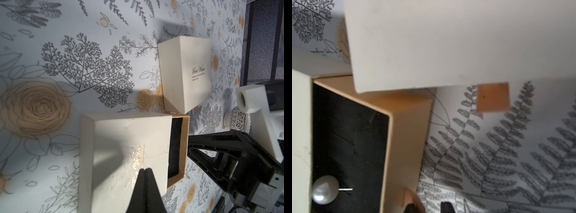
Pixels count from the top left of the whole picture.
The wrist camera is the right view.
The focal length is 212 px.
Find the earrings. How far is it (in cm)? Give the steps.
Location: (325, 194)
Edge pixels: (322, 176), (335, 198)
Size in the image = sqrt((335 - 322)^2 + (198 - 176)^2) = 26 px
Physical size ≈ 1.3 cm
Depth = focal length * physical size / size in the image = 212 * 1.3 / 26 = 10.6 cm
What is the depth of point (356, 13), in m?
0.07
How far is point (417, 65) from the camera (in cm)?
6.5
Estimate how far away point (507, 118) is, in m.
0.09
